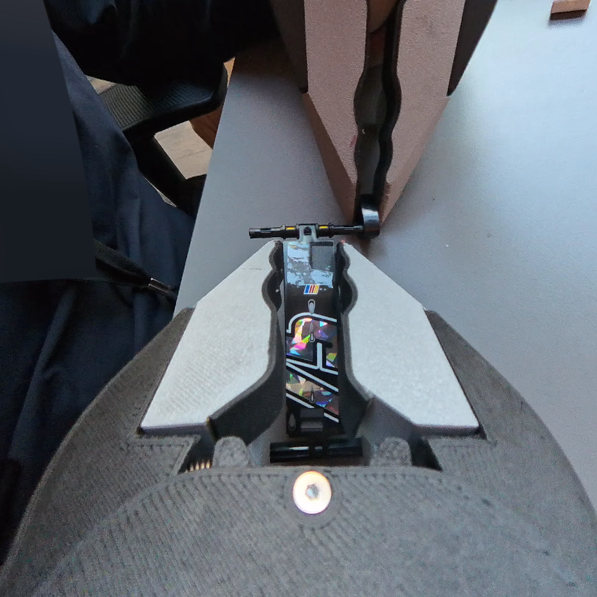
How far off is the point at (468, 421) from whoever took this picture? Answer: Maybe 6.5 centimeters.
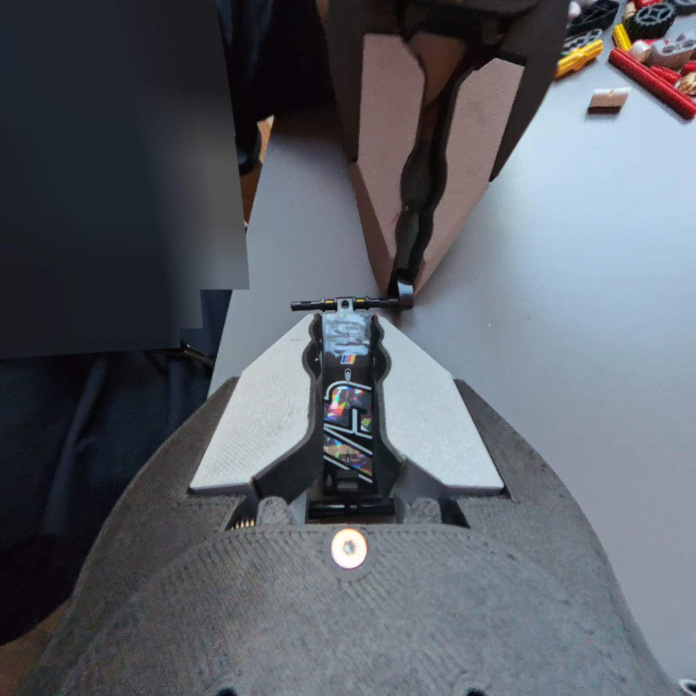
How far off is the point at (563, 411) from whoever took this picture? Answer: Maybe 12.5 centimeters.
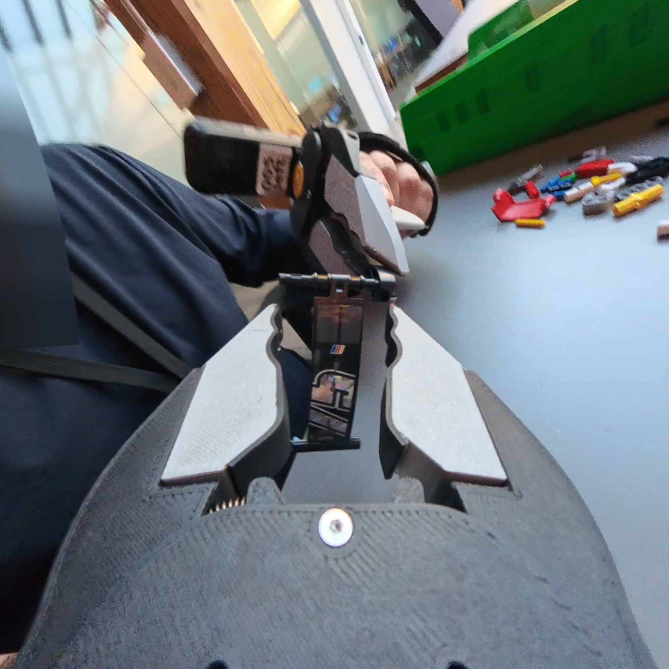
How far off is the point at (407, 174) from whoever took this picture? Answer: Maybe 21.4 centimeters.
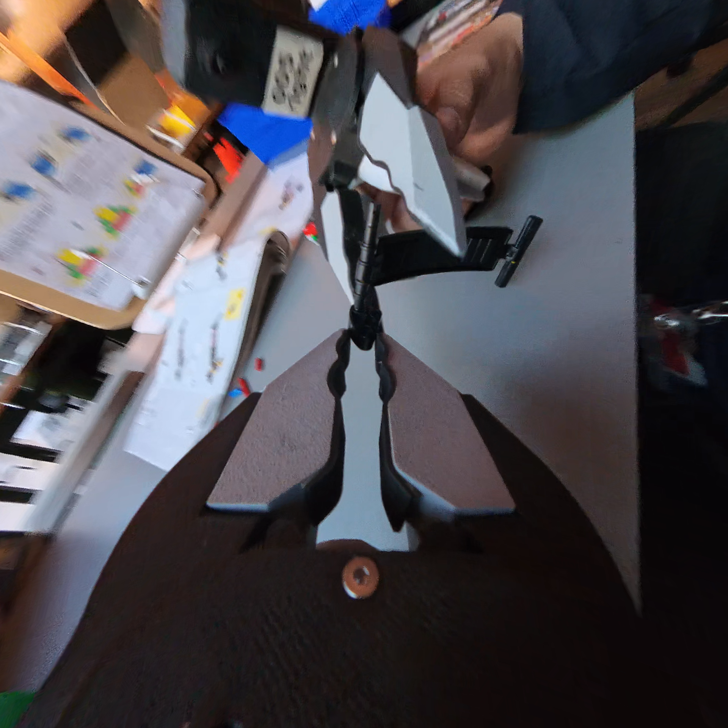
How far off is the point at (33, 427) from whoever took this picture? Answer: Maybe 188.7 centimeters.
